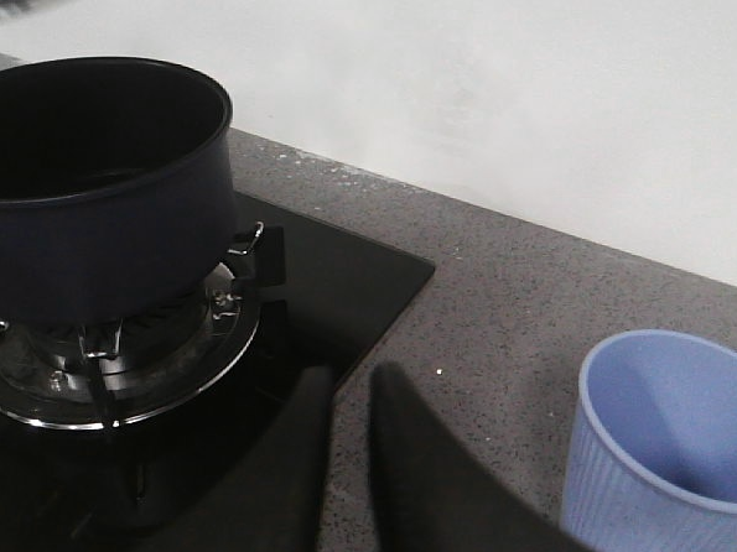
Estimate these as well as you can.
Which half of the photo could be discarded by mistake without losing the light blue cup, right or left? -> Left
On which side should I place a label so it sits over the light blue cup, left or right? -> Right
